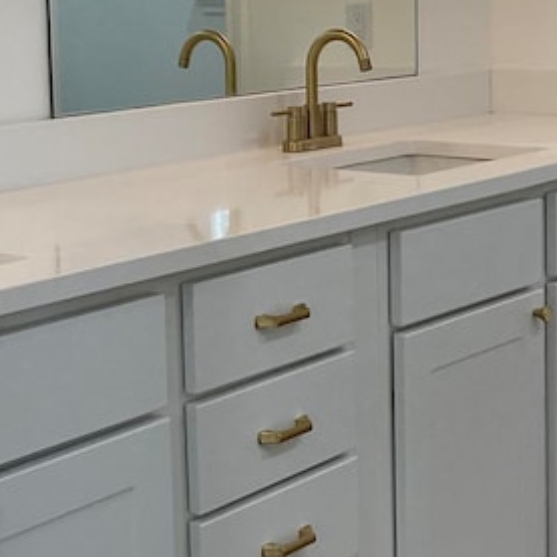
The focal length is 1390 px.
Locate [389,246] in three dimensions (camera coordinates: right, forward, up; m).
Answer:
(0.15, 1.96, 0.05)

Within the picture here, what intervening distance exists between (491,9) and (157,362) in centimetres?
173

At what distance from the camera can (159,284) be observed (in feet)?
5.20

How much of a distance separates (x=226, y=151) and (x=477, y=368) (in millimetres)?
583

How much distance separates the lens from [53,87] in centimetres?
211

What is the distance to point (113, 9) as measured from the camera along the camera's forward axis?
2.18 meters

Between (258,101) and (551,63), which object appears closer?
(258,101)

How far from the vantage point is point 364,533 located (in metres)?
1.97

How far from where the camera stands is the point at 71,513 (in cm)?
148

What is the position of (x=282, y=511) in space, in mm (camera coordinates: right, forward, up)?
(3, 1803, -292)

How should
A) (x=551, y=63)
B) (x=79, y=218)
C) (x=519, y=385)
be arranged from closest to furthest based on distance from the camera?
1. (x=79, y=218)
2. (x=519, y=385)
3. (x=551, y=63)

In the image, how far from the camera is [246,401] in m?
1.72

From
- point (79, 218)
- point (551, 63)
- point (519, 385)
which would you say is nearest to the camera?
point (79, 218)

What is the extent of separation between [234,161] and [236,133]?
0.43ft

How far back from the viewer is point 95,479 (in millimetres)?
1504

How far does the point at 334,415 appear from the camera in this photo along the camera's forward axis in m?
1.87

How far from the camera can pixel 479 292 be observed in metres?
2.14

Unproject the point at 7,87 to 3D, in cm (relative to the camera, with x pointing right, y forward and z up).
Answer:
(-41, 205, 28)

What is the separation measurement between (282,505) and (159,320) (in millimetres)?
359

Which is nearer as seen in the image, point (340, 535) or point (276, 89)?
point (340, 535)

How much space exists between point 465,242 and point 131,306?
0.71m

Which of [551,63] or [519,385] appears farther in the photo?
[551,63]

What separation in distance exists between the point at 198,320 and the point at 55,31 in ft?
2.21
